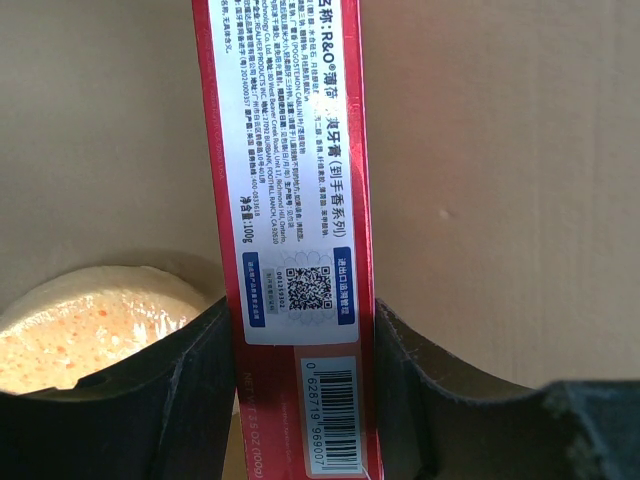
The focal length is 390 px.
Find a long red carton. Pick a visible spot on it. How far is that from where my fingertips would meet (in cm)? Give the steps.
Where the fingertips would meet: pixel (304, 307), depth: about 14.8 cm
Long red carton: pixel (281, 60), depth: about 10.6 cm
Ahead = object depth - fingertip depth = 10.6 - 14.8 = -4.2 cm
Right of the fingertips: about -0.4 cm
Down from the fingertips: about -7.4 cm
Total distance = sqrt(ahead^2 + right^2 + down^2) = sqrt((-4.2)^2 + (-0.4)^2 + (-7.4)^2) = 8.5 cm
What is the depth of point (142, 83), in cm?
18.1
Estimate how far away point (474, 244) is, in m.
0.18
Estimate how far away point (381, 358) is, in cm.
8.9
